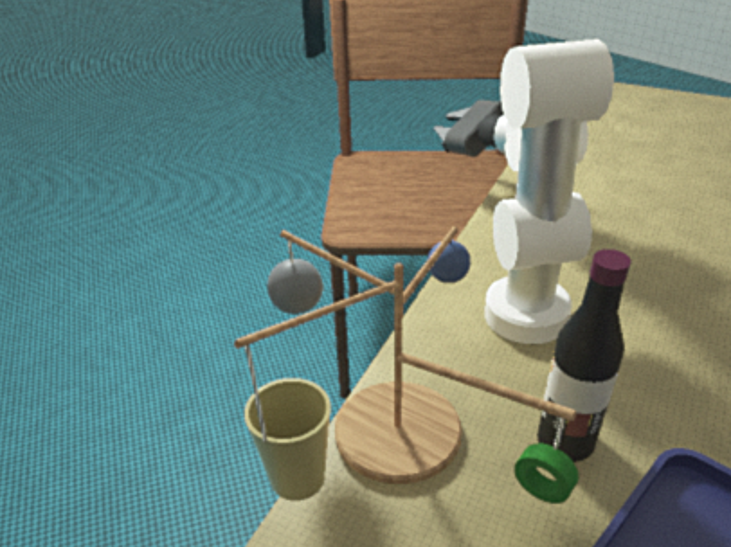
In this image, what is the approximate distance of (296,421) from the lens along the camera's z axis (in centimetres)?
56.1

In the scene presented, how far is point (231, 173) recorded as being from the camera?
2.599 meters

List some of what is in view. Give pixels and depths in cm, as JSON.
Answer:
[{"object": "ball", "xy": [451, 263], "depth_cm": 64.4}, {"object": "bottle", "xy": [587, 358], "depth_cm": 59.0}]

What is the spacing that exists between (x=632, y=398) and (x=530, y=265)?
187 millimetres

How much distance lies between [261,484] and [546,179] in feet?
3.291

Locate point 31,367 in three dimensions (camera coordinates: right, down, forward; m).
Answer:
(-0.885, 0.251, 1.753)

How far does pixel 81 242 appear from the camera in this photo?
2.240 meters

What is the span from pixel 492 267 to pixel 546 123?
295 millimetres

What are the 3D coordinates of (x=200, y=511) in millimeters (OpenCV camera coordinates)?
(-349, 505, 1382)

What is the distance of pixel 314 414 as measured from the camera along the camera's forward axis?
54.9 centimetres

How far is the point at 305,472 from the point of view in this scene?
521 mm

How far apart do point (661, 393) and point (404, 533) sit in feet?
1.124

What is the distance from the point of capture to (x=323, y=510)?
633 millimetres

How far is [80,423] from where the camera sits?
1.590 m

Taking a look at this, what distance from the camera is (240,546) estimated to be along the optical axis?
1315 millimetres
